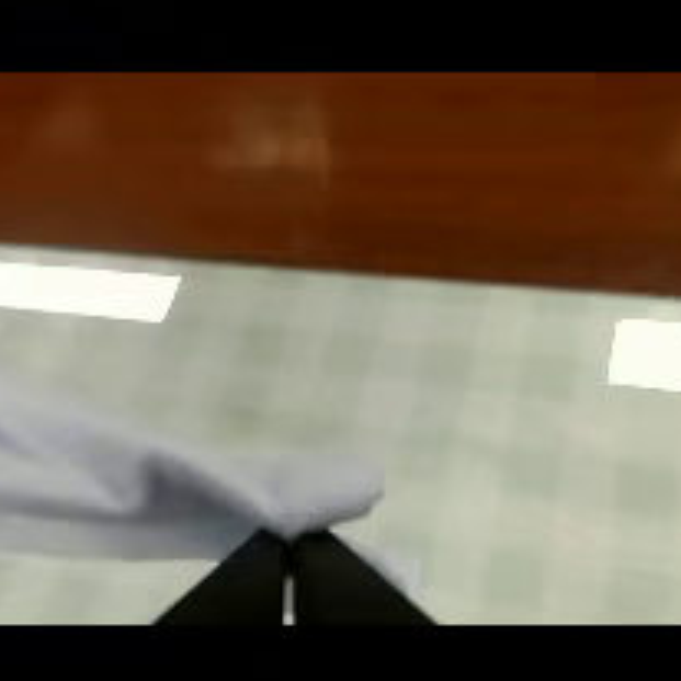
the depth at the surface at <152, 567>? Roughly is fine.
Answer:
I'd estimate 0.53 m.
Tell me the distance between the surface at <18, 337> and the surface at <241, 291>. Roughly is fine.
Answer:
Around 0.21 m, point to point.
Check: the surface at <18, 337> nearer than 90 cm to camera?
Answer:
yes
